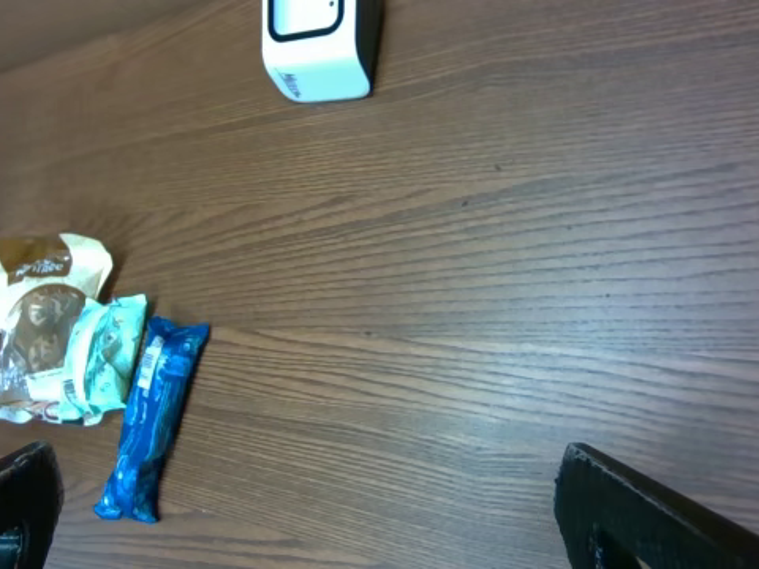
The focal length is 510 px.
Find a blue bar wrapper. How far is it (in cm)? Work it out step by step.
Location: (174, 342)
Opposite edges: (125, 514), (176, 328)
Apparent size = √((176 − 125)² + (514 − 328)²) = 193 px
Actual size ≈ 17.0 cm
Distance from the camera = focal length × actual size ÷ apparent size = 510 × 17.0 ÷ 193 = 44.9 cm
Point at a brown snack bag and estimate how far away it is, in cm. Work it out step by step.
Location: (27, 278)
Opposite edges: (26, 239), (40, 401)
Apparent size = √((40 − 26)² + (401 − 239)²) = 163 px
Actual size ≈ 16.5 cm
Distance from the camera = focal length × actual size ÷ apparent size = 510 × 16.5 ÷ 163 = 51.6 cm
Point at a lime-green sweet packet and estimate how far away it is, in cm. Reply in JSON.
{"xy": [83, 392], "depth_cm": 48.0}
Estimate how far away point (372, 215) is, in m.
0.427
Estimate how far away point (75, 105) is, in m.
0.668
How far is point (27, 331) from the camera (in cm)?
51.0
